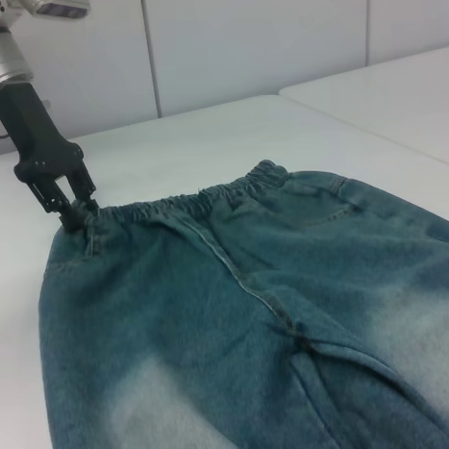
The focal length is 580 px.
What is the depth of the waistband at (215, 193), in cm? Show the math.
Real size ~ 19.5 cm
Edges: (120, 222), (288, 172)
Size in pixels = sqrt((288 - 120)**2 + (222 - 172)**2) = 175 px
Depth = focal length * real size / size in pixels = 580 * 19.5 / 175 = 64.6 cm
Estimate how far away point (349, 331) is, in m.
0.413
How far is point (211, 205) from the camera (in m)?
0.602
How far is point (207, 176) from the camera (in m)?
0.702
